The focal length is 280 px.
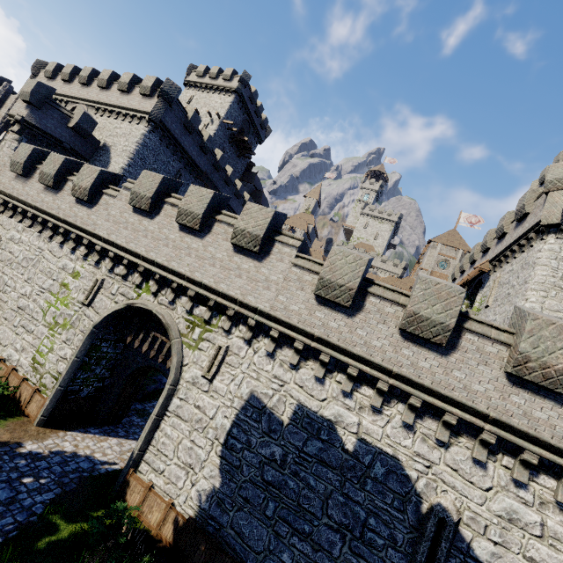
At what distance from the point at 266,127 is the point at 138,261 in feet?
149

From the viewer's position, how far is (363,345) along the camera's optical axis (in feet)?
30.5

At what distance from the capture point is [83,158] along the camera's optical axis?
83.4 feet

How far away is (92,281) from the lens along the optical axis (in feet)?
44.9

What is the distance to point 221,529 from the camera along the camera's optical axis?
9305 mm

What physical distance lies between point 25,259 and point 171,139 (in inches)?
689

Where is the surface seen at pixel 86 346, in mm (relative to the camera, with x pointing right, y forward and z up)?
(-8723, 12602, -2894)

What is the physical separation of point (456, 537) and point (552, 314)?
1289 cm

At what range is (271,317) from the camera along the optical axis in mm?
10383

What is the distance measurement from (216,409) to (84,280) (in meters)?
9.41

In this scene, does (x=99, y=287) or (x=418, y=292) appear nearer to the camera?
(x=418, y=292)

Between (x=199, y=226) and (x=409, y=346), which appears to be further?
(x=199, y=226)

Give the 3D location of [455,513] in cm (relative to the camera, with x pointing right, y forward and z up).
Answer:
(484, 784, -646)

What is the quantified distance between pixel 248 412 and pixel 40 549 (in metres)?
6.45

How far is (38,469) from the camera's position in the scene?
1002 centimetres

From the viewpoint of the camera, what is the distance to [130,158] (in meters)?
24.8

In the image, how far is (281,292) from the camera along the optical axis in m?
10.5

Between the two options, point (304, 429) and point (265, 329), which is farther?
point (265, 329)

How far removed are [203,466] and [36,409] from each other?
8300mm

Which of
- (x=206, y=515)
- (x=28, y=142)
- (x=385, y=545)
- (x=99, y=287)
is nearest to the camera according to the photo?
(x=385, y=545)

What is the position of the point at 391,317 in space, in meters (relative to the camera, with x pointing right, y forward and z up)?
(3.62, 9.30, -1.18)

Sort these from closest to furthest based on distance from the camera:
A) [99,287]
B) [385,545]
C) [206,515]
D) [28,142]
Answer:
[385,545]
[206,515]
[99,287]
[28,142]

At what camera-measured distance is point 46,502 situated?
8969mm
